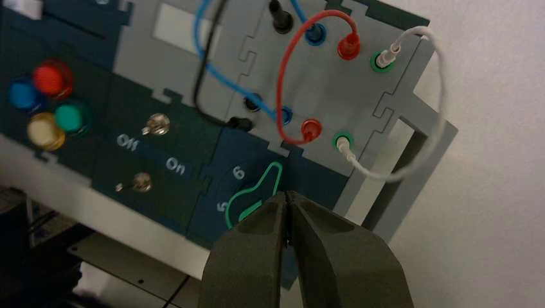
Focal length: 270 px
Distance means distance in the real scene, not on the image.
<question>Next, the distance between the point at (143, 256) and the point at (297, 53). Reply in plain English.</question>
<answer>Going straight from the point at (143, 256) to the point at (297, 53) covers 51.4 cm.</answer>
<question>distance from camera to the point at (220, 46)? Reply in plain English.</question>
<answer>The camera sees the point at (220, 46) at a depth of 19.0 cm.</answer>
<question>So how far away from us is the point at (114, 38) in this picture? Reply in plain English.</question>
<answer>From the viewpoint of this photo, the point at (114, 38) is 20.6 cm away.</answer>
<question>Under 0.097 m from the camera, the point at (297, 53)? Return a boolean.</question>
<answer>false</answer>
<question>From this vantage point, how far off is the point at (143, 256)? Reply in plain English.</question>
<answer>Seen from the camera, the point at (143, 256) lies at a depth of 53.2 cm.</answer>
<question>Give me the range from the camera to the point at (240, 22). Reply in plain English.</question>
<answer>Looking through the camera, the point at (240, 22) is about 18.3 cm away.</answer>
